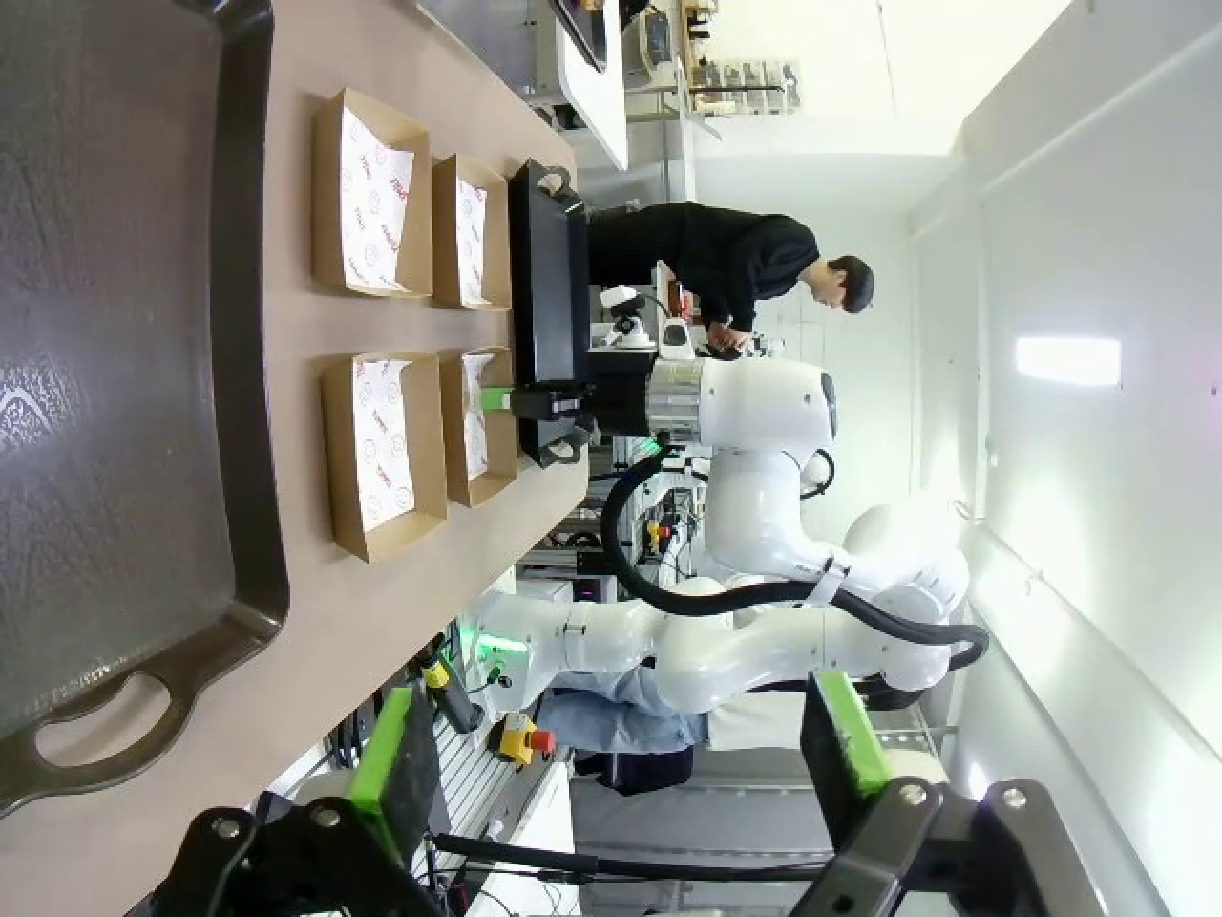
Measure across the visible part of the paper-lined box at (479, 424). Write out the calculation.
Real size ≈ 15.5 cm
Opposite edges: (476, 350), (484, 501)
Size in pixels = √((484 − 476)² + (501 − 350)²) = 151 px
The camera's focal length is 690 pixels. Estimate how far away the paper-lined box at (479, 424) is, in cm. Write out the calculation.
Distance from the camera = focal length × real size / size in pixels = 690 × 15.5 / 151 = 70.8 cm
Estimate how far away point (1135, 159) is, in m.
2.098
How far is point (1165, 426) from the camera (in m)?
2.093
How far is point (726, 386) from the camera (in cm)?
63.8
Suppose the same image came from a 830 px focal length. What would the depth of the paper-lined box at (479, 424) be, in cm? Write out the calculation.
Distance from the camera = focal length × real size / size in pixels = 830 × 15.5 / 151 = 85.2 cm
